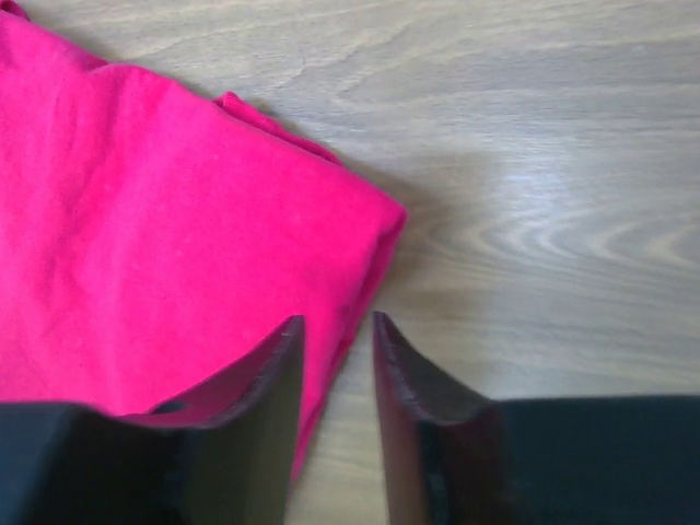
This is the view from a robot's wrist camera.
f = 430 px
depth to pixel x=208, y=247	19.4 centimetres
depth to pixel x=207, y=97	20.9 centimetres
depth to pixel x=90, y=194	20.9 centimetres
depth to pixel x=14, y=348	23.0 centimetres
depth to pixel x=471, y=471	3.5 centimetres
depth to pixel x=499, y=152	18.1 centimetres
